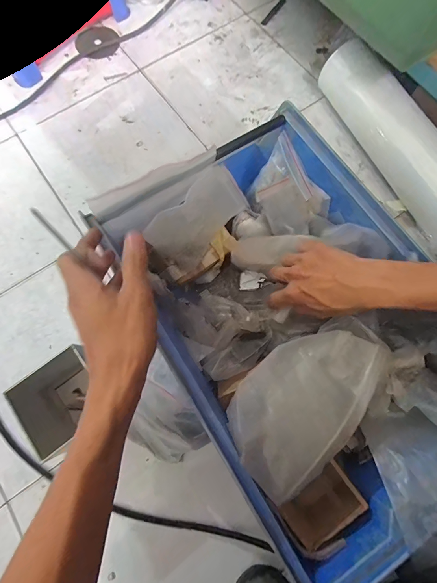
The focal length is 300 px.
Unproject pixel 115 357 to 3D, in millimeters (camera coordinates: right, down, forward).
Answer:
(-73, 47, 211)

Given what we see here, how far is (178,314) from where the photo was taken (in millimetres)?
462

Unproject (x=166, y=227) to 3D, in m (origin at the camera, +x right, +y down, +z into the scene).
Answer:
(-0.073, -0.090, 0.421)

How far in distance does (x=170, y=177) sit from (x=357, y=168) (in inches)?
17.09

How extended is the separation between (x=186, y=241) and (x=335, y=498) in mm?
370

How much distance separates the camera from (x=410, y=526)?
0.27 m

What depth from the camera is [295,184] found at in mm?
422

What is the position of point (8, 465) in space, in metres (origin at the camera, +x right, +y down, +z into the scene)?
(-0.329, 0.273, 0.467)

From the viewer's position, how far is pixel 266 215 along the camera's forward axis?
1.580 feet

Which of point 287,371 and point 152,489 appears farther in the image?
point 152,489

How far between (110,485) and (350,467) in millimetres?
306

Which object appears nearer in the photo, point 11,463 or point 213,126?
point 11,463

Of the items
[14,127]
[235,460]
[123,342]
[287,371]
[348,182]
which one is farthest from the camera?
[14,127]

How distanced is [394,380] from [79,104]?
0.79 m

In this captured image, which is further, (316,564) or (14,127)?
(14,127)

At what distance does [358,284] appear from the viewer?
12.47 inches

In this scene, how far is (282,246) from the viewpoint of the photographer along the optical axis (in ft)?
1.37

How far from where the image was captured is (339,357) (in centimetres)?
33.6

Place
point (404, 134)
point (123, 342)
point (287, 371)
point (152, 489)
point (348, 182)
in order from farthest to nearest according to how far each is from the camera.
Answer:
point (404, 134)
point (152, 489)
point (348, 182)
point (287, 371)
point (123, 342)

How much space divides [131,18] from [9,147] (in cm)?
44.4

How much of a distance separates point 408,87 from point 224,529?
32.18 inches

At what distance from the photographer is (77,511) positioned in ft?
0.60

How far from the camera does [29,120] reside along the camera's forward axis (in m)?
0.65
